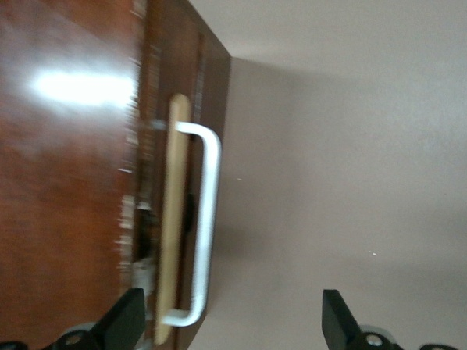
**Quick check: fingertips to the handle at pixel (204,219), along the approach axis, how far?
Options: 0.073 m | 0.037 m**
0.073 m

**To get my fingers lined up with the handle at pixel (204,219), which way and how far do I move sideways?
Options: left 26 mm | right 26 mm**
left 26 mm

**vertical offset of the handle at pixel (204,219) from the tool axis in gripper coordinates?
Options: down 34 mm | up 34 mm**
up 34 mm

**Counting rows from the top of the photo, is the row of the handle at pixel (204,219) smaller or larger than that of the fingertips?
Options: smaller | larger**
smaller

